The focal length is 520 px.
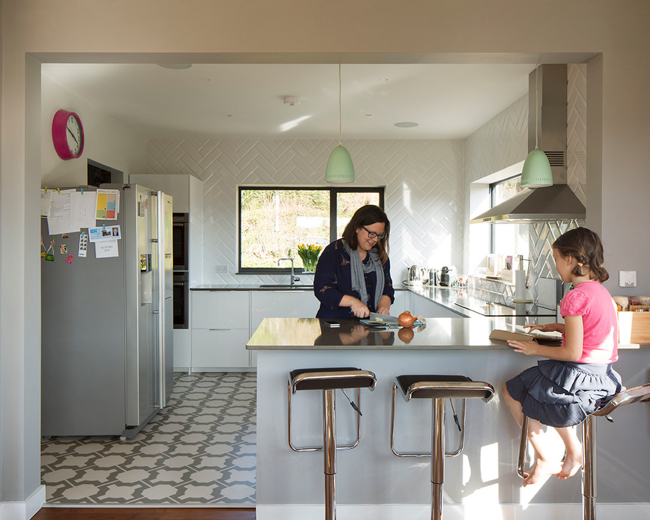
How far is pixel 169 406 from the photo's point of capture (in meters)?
4.28

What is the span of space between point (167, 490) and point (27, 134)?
194cm

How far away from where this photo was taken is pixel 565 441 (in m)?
2.26

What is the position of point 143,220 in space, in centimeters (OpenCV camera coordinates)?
(-127, -28, 364)

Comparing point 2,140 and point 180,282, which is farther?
point 180,282

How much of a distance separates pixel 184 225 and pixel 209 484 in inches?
121

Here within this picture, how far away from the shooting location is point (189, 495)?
272cm

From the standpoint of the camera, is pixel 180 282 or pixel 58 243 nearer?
pixel 58 243

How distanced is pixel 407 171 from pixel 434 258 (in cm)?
102

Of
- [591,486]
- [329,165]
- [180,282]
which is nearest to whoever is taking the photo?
[591,486]

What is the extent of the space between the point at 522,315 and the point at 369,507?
5.67 ft

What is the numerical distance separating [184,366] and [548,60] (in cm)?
435

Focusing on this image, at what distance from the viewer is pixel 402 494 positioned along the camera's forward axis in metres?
2.46

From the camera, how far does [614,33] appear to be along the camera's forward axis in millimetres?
2428

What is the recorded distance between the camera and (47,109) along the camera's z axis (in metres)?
3.75

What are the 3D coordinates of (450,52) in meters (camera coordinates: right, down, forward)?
(0.58, -0.97, 2.42)

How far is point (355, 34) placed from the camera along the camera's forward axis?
7.91 ft

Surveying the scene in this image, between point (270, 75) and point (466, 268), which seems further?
point (466, 268)

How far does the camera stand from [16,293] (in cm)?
246

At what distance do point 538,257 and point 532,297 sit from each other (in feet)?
0.99

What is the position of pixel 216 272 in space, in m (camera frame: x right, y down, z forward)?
(-1.21, 0.14, 5.83)

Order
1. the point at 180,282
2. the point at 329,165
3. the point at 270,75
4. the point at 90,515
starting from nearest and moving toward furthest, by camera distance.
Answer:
1. the point at 90,515
2. the point at 329,165
3. the point at 270,75
4. the point at 180,282

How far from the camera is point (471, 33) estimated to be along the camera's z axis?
241cm
